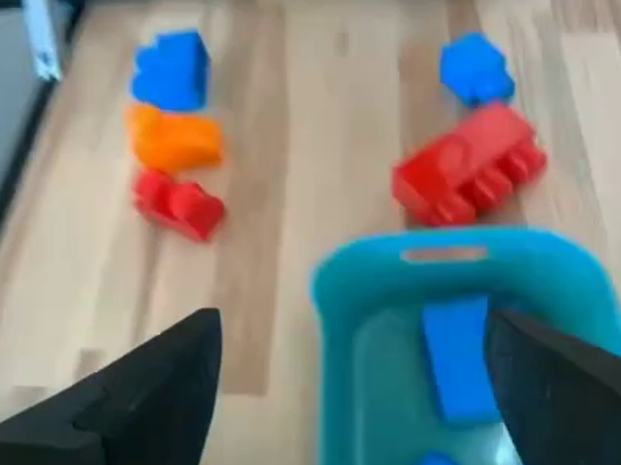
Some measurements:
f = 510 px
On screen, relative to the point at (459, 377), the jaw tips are higher.
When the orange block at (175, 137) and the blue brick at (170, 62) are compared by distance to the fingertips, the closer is the orange block.
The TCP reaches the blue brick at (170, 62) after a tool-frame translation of 13 cm to the left, 5 cm up and 36 cm forward.
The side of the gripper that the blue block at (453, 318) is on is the right.
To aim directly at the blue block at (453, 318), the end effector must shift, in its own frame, down.
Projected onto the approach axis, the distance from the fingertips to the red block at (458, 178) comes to 23 cm.
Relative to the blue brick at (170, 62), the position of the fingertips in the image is lower.
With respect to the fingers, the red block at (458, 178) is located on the right.
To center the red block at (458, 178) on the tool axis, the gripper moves 9 cm to the right and 2 cm down.
